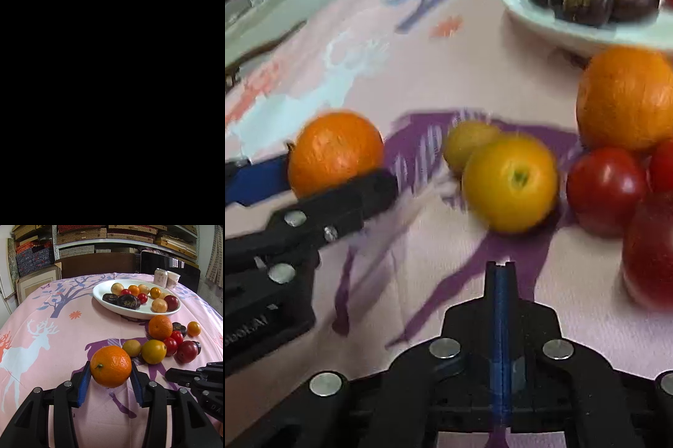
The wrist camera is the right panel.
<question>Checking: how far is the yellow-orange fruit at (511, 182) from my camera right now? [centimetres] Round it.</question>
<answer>13 centimetres.</answer>
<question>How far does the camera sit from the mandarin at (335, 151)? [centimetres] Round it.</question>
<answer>14 centimetres.</answer>
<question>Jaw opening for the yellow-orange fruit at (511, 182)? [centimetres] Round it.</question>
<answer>4 centimetres.</answer>
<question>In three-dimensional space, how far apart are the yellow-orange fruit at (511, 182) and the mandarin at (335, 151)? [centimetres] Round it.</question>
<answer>7 centimetres.</answer>
